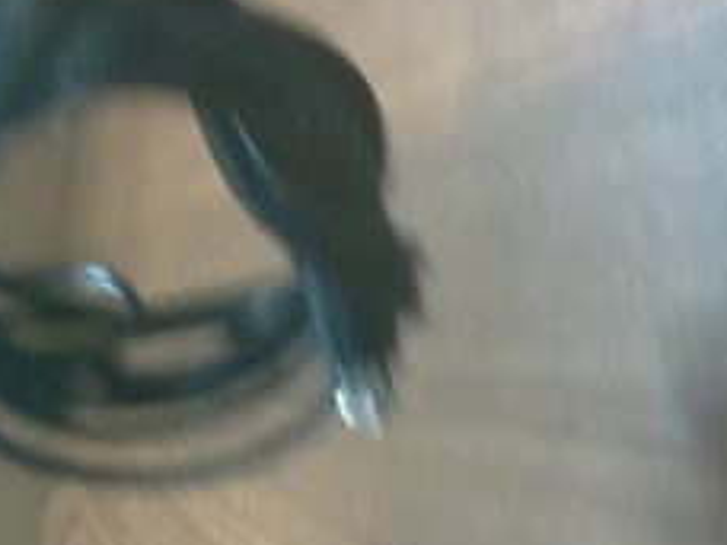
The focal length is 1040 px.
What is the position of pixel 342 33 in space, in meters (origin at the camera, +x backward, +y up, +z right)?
(-0.353, 0.079, -0.008)

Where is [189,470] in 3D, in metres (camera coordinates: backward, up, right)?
(-0.461, -0.090, -0.080)

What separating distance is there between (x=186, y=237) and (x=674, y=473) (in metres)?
0.35

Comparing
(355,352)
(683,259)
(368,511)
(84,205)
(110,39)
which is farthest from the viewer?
(84,205)

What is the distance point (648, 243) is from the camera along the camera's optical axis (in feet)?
0.67

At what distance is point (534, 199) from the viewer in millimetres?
239

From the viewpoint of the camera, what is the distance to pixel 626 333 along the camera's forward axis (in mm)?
205

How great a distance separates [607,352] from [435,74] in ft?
0.36

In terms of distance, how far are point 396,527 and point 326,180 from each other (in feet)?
0.50

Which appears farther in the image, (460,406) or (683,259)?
(460,406)

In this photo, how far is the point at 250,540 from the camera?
1.241 feet

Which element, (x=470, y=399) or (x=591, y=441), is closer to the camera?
(x=591, y=441)

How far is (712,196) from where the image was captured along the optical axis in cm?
18.9

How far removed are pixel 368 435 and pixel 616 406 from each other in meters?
0.11

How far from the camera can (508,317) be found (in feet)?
0.80

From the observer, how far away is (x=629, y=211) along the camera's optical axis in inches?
8.21

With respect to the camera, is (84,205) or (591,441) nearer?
(591,441)

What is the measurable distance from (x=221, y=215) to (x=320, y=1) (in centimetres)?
11.5

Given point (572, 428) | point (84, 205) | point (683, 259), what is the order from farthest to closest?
point (84, 205) > point (572, 428) > point (683, 259)

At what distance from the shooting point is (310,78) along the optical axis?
14.8 cm

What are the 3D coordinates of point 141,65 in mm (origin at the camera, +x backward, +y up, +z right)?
(-138, 27, -30)

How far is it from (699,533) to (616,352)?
0.131 feet

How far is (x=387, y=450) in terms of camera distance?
11.41 inches
